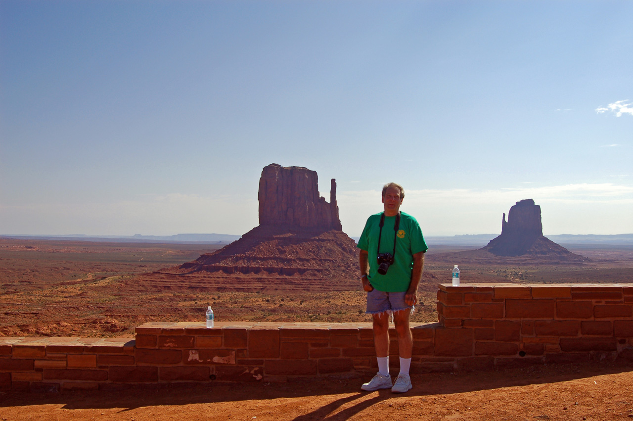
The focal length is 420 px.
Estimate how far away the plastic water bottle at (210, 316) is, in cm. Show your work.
Endpoints: (209, 306), (209, 328)
Physical size ≈ 28.0 cm
Apparent size = 328 − 306 = 22 px
Depth = focal length × physical size / apparent size = 420 × 28.0 / 22 = 534.5 cm
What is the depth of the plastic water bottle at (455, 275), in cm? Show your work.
Endpoints: (456, 264), (455, 286)
Physical size ≈ 29.3 cm
Apparent size = √((456 − 455)² + (286 − 264)²) = 22 px
Depth = focal length × physical size / apparent size = 420 × 29.3 / 22 = 559.4 cm
